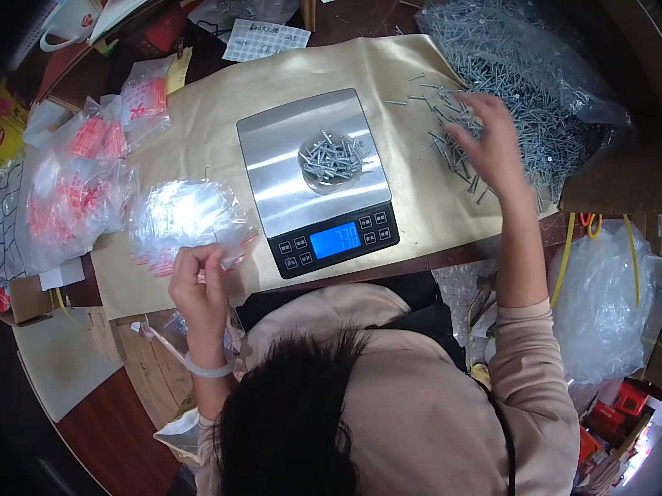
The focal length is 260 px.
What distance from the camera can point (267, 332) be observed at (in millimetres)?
370

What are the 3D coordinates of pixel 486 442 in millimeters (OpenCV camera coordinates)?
(128, 169, 138)

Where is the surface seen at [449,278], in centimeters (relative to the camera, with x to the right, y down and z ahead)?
(43.8, 11.6, 86.6)

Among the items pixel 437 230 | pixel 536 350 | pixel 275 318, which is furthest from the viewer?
pixel 275 318

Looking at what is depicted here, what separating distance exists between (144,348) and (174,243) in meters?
0.85

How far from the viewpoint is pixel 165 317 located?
0.46m

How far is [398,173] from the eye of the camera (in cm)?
33.0

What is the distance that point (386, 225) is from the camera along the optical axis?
1.058 ft

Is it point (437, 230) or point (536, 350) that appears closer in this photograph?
point (536, 350)

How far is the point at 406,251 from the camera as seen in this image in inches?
13.44

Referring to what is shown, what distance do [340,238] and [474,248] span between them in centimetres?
22.3

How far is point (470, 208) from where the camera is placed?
13.31 inches

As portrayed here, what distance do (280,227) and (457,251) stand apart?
25.8 centimetres

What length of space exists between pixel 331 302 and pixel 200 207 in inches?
9.00

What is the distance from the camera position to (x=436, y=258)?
0.35m

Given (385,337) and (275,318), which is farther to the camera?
(275,318)

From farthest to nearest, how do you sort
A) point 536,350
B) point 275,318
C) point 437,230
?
point 275,318, point 437,230, point 536,350

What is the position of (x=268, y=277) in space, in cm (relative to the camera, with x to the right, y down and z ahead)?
(-8.5, 4.0, 33.8)

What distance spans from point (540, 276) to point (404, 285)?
0.21m

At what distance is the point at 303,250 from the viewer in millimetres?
322

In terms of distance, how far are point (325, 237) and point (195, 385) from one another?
0.28 m

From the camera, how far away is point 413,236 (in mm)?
339
